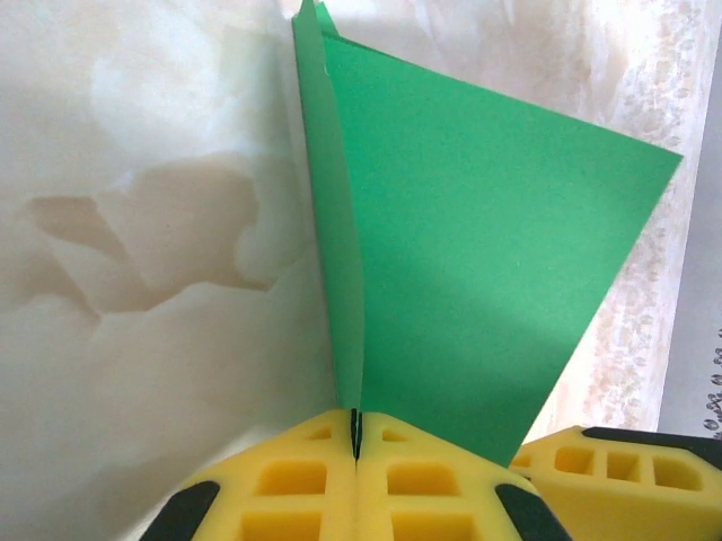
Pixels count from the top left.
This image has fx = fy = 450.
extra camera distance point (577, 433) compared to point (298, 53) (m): 0.039
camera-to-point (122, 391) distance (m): 0.079
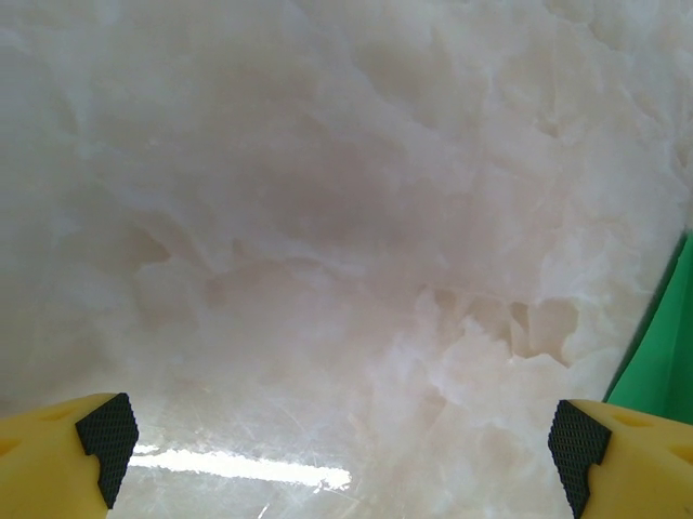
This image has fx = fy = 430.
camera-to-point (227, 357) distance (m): 0.119
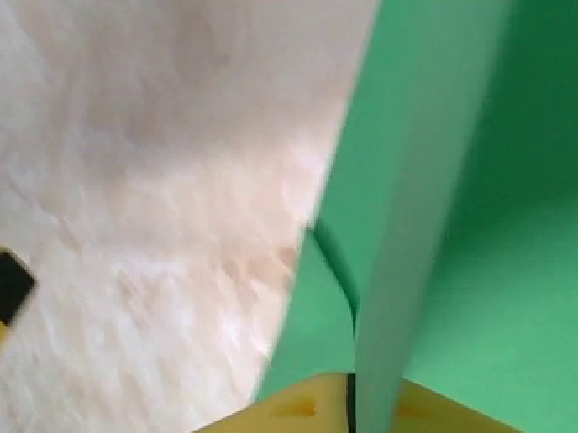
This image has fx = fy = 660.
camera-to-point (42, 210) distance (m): 0.389
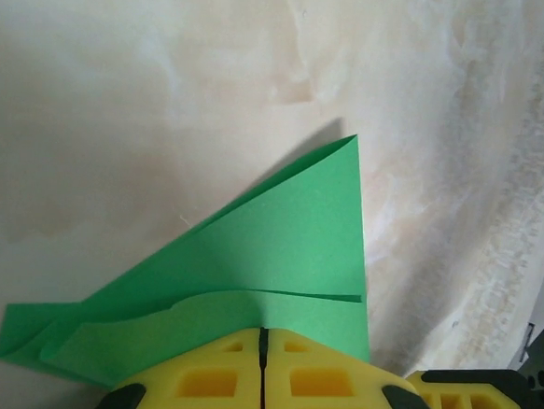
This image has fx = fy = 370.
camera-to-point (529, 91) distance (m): 0.221
